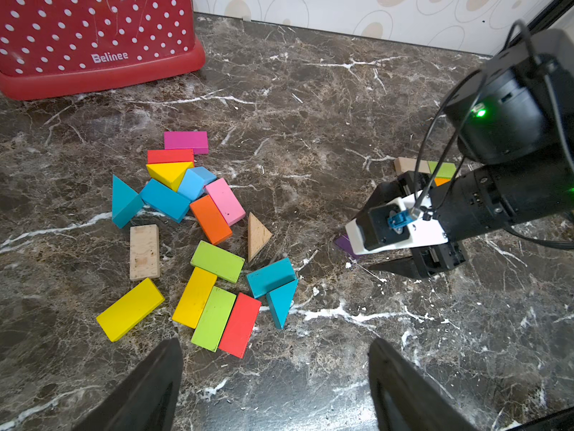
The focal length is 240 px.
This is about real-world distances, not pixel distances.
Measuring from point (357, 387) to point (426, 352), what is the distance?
11.4cm

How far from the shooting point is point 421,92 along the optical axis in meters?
0.555

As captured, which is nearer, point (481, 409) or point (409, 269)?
point (409, 269)

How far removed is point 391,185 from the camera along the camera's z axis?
287 millimetres

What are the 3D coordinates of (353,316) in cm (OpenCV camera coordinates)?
(8.8, 12.7, 33.0)

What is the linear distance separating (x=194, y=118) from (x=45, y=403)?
362 millimetres

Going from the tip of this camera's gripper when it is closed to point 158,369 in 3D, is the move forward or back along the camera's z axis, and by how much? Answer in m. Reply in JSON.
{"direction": "back", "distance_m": 0.020}

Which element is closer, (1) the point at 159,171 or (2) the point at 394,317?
(1) the point at 159,171

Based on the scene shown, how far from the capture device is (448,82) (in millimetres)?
600

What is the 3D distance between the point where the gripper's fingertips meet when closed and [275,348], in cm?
21.8

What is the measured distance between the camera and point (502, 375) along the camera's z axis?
1.175 ft

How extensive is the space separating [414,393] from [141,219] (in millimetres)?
324

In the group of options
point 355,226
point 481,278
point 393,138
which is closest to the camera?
point 355,226

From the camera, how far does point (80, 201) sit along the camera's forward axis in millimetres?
287

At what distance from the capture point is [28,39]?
258mm

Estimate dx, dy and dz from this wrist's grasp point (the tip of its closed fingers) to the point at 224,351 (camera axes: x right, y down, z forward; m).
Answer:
(-0.067, 0.096, 0.178)

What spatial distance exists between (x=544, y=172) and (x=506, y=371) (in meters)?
0.315

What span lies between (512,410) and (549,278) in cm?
23.5

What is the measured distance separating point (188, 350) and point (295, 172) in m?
0.270

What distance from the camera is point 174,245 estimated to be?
0.981 feet

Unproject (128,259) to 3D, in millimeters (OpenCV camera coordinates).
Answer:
(-193, 50, 279)

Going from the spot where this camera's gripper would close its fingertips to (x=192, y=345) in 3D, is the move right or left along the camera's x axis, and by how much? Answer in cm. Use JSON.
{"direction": "left", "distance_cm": 10.2}

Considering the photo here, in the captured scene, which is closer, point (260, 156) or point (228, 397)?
point (228, 397)

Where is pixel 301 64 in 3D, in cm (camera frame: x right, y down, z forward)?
(2.9, -28.6, 48.9)

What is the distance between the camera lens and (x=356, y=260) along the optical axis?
361 mm

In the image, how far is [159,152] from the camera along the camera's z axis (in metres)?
0.322

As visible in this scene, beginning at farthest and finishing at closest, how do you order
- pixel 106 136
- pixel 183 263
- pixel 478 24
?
pixel 478 24, pixel 106 136, pixel 183 263
